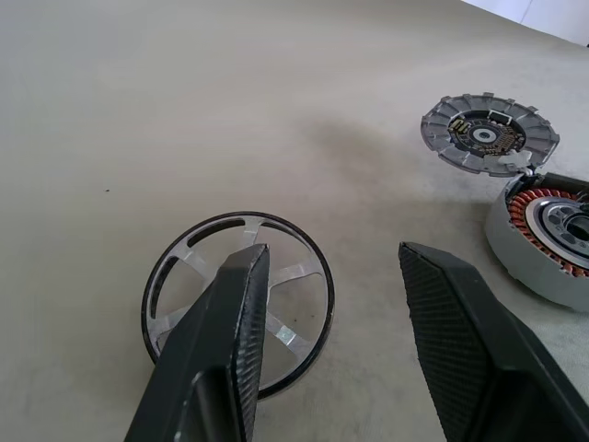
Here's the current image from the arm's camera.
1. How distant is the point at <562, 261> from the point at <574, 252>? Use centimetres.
1.2 cm.
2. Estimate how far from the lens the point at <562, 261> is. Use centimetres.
18.9 cm.
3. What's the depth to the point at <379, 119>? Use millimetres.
308 mm.
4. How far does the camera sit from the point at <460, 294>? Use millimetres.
71 mm.
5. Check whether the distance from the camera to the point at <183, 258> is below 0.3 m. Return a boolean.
True
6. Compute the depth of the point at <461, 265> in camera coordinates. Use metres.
0.080 m.
